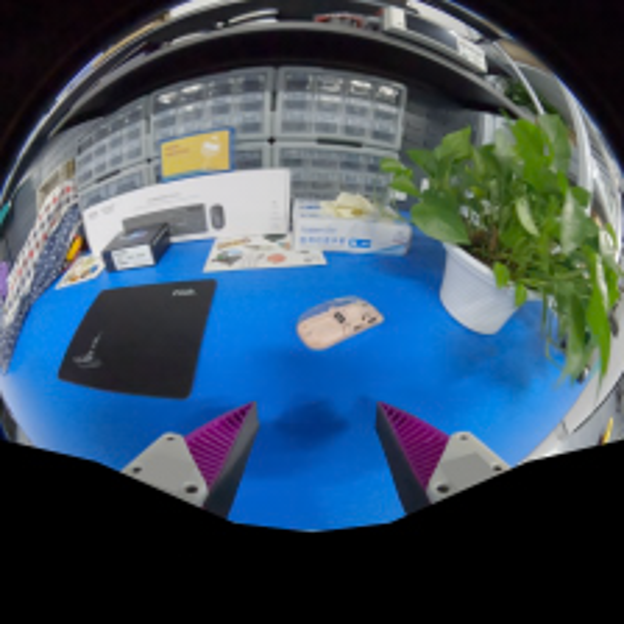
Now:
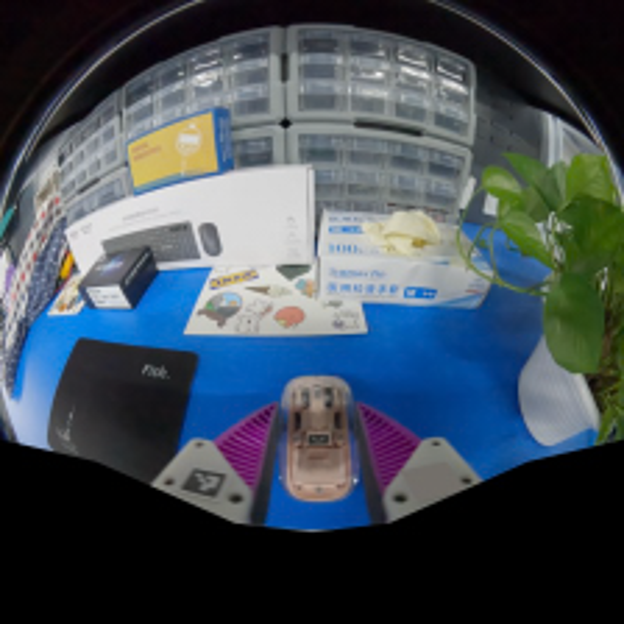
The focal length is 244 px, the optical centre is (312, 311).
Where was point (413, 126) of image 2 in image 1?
[356, 141]
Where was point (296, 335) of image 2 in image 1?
[282, 266]
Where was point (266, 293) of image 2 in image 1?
[258, 249]
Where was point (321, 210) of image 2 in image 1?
[293, 199]
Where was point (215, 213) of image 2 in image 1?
[223, 198]
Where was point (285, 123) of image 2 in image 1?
[271, 141]
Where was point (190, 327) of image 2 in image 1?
[207, 268]
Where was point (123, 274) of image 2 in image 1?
[151, 238]
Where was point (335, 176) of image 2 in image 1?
[303, 176]
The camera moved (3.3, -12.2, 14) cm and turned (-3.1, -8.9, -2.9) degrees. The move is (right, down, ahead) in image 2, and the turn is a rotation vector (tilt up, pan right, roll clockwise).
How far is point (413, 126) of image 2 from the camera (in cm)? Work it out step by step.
In image 1: (356, 141)
Lens distortion: too large to triangulate
Depth by eye ≈ 24.7 cm
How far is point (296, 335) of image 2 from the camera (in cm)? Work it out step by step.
In image 1: (282, 266)
Lens distortion: small
Corrected for the turn = (282, 266) rotated by (3.1, 8.9, 2.9) degrees = (323, 252)
Disparity in y = 252 - 335 = -83 px
Pixels from centre = 252 - 311 = -59 px
Depth = (focal length · move down - pixels from centre · move ahead) / disparity = (244 · (-12.2) - (-59) · 14) / (-83) = (-2976.8 - (-826)) / (-83) = -2150.8 / (-83) = 25.9 cm
